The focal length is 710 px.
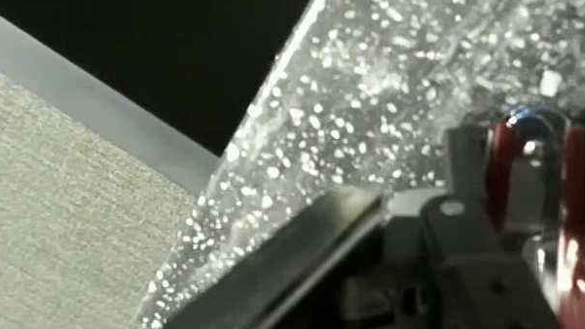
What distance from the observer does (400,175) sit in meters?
0.187

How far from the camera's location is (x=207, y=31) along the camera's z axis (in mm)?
313

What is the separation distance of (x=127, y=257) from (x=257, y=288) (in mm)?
1387

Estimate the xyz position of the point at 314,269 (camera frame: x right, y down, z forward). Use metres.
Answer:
(0.004, 0.015, 0.107)

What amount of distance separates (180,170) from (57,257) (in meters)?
1.314

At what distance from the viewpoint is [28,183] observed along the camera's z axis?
55.72 inches

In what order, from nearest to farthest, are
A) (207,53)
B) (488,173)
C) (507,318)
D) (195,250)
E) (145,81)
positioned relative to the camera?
(507,318) → (488,173) → (195,250) → (145,81) → (207,53)

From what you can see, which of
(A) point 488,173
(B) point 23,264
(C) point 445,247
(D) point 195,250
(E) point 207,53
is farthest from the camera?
(B) point 23,264

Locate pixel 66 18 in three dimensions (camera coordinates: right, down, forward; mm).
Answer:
(-78, -52, 265)

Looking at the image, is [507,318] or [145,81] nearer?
[507,318]

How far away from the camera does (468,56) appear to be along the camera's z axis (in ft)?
0.550

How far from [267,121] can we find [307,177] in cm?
1.9

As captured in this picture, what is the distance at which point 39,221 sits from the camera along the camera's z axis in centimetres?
145.5

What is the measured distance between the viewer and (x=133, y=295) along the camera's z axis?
149.5 centimetres

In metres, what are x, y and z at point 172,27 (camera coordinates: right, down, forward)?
(-0.048, -0.056, 0.300)

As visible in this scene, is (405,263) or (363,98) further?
(363,98)

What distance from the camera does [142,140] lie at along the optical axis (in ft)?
0.825

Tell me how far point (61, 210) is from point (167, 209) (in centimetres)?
20.7

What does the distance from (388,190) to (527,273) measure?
3.71 inches

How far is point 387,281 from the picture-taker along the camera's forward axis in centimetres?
10.7

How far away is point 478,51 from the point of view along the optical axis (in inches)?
6.55

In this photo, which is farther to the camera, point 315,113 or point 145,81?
point 145,81

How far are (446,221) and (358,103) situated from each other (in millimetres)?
66
